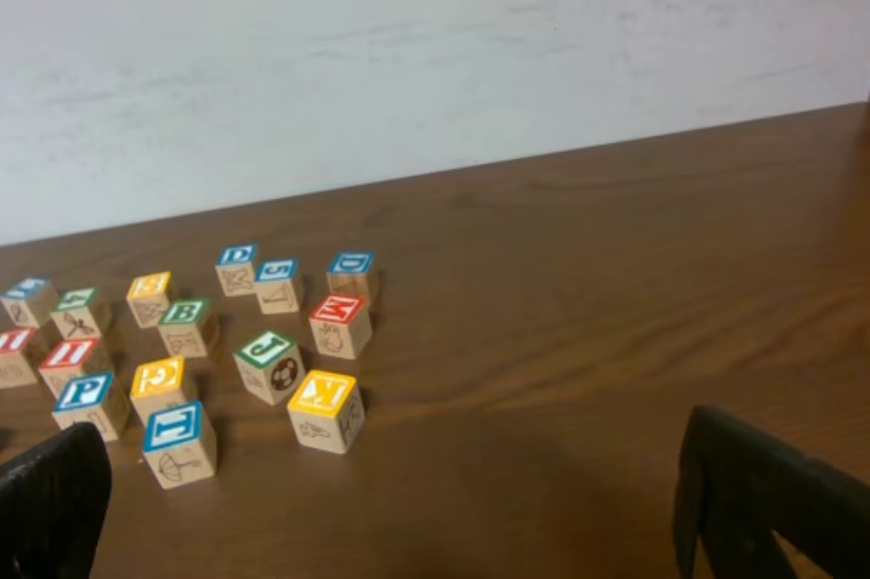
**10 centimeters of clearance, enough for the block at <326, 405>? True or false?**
True.

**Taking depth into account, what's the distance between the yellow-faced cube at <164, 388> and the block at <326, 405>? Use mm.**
103

